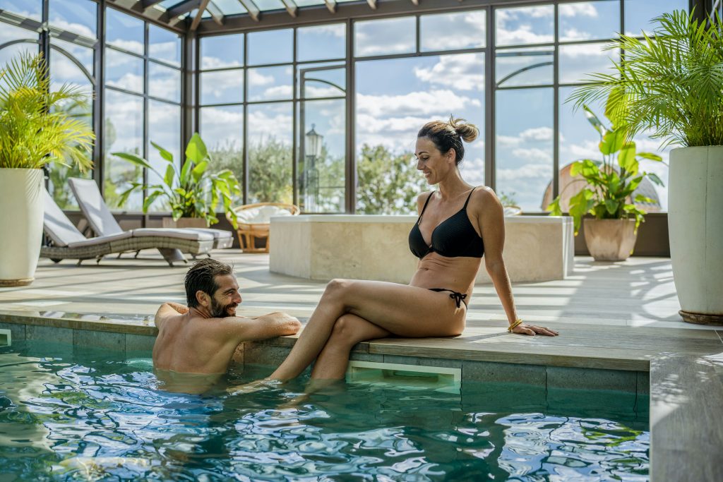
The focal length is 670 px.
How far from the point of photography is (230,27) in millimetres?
13094

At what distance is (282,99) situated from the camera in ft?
42.3

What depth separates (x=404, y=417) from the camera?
2.38m

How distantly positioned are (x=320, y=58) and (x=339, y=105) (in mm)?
984

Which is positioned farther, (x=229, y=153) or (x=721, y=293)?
(x=229, y=153)

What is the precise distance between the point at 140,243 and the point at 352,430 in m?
6.09

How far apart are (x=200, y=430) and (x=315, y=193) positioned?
34.4 ft

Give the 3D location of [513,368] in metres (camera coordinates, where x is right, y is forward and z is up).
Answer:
(0.58, 2.58, -0.49)

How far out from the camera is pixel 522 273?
646 centimetres

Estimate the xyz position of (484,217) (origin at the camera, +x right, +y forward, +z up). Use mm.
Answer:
(504, 2773, 96)

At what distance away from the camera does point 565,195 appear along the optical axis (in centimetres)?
1135

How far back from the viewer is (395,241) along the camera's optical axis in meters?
6.24

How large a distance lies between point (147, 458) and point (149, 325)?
1449 mm

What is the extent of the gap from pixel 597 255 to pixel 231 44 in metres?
8.16

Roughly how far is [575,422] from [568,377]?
0.26m

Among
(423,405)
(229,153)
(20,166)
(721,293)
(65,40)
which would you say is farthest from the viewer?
(229,153)

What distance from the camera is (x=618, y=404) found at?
2416 mm

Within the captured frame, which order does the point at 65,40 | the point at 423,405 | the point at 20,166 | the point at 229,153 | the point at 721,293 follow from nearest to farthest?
the point at 423,405, the point at 721,293, the point at 20,166, the point at 65,40, the point at 229,153

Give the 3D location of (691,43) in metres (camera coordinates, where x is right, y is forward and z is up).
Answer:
(1.70, 3.47, 1.02)

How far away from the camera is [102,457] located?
1.95m

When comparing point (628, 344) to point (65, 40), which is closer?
point (628, 344)

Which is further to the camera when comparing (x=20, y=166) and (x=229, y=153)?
(x=229, y=153)

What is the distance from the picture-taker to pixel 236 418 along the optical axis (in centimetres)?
232
